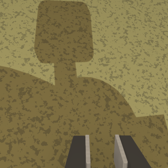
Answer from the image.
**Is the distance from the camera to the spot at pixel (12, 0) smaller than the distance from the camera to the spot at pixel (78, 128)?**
no

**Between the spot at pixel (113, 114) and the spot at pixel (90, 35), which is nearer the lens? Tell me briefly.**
the spot at pixel (113, 114)

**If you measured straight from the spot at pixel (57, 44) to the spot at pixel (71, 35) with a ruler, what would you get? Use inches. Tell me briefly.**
Roughly 0.6 inches in a straight line.

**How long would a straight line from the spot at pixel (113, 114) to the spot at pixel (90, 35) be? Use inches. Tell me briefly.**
2.8 inches or so.

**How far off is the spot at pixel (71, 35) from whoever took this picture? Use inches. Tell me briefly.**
6.3 inches or so.

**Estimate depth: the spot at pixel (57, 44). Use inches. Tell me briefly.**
Roughly 6.0 inches from the viewpoint.

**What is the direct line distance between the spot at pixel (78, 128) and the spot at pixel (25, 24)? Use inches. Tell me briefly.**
Roughly 3.6 inches in a straight line.

